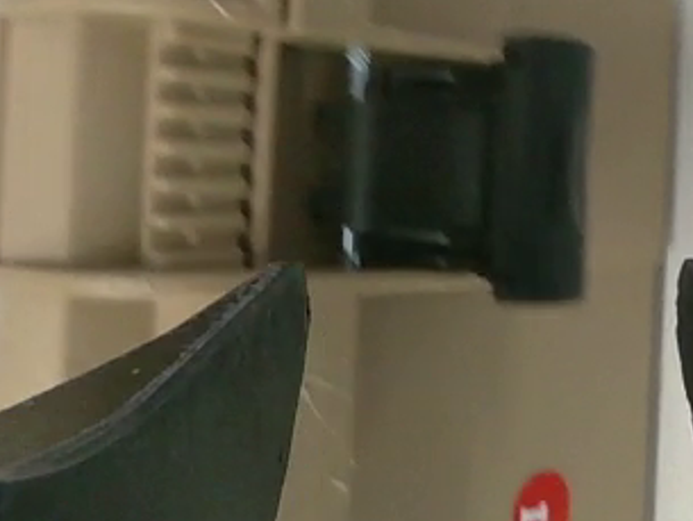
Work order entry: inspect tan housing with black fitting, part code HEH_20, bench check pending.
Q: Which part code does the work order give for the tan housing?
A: The work order gives the part code HEH_20.
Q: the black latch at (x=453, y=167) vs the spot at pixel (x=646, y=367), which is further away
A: spot at pixel (x=646, y=367)
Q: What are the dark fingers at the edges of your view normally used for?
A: They are gripper fingers, normally used for grasping and holding objects.
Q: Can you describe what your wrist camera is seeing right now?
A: I see a close-up of a tan, plastic-looking object with a row of ridges or slots and a black part fitted into it. A red mark with white on it shows near the bottom, and dark gripper fingers appear at the lower left and right edge. The image is somewhat blurry.
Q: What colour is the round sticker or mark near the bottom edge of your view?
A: The round mark is red, with some white on it.
